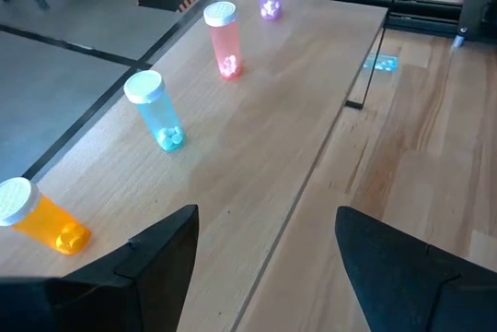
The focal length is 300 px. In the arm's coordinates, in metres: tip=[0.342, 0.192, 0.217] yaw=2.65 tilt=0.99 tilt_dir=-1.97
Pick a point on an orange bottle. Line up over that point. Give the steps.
Orange bottle: pixel (17, 207)
Going straight down, the gripper lands at: (283, 283)
Offset right in the image ≈ -0.136 m
Offset up in the image ≈ 0.026 m
Image right, in the arm's axes = (cos(yaw), sin(yaw)) = (cos(2.65), sin(2.65)) = (-0.882, 0.472)
Image up, in the arm's axes = (-sin(yaw), cos(yaw)) = (-0.472, -0.882)
Move = offset right · image right + offset up · image up = -0.136 · (-0.882, 0.472) + 0.026 · (-0.472, -0.882) = (0.108, -0.087) m
Target = tip + move = (0.342, 0.192) + (0.108, -0.087) = (0.450, 0.105) m
Distance to move = √(0.108² + (-0.087)²) = 0.139 m
Lined up before moving (within 0.02 m)? 0.139 ≥ 0.02, so no
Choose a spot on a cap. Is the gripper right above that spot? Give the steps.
Cap: pixel (144, 84)
Going straight down, the gripper lands at: (283, 283)
Offset right in the image ≈ -0.081 m
Offset up in the image ≈ 0.112 m
Image right, in the arm's axes = (cos(yaw), sin(yaw)) = (cos(2.65), sin(2.65)) = (-0.882, 0.472)
Image up, in the arm's axes = (-sin(yaw), cos(yaw)) = (-0.472, -0.882)
Move = offset right · image right + offset up · image up = -0.081 · (-0.882, 0.472) + 0.112 · (-0.472, -0.882) = (0.019, -0.137) m
Target = tip + move = (0.342, 0.192) + (0.019, -0.137) = (0.361, 0.055) m
Distance to move = √(0.019² + (-0.137)²) = 0.138 m
Lined up (within 0.02 m)? 0.138 ≥ 0.02, so no
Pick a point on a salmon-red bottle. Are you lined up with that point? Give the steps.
Salmon-red bottle: pixel (220, 15)
Going straight down, the gripper lands at: (283, 283)
Offset right in the image ≈ -0.033 m
Offset up in the image ≈ 0.190 m
Image right, in the arm's axes = (cos(yaw), sin(yaw)) = (cos(2.65), sin(2.65)) = (-0.882, 0.472)
Image up, in the arm's axes = (-sin(yaw), cos(yaw)) = (-0.472, -0.882)
Move = offset right · image right + offset up · image up = -0.033 · (-0.882, 0.472) + 0.190 · (-0.472, -0.882) = (-0.061, -0.183) m
Target = tip + move = (0.342, 0.192) + (-0.061, -0.183) = (0.281, 0.009) m
Distance to move = √((-0.061)² + (-0.183)²) = 0.193 m
Lined up (within 0.02 m)? 0.193 ≥ 0.02, so no
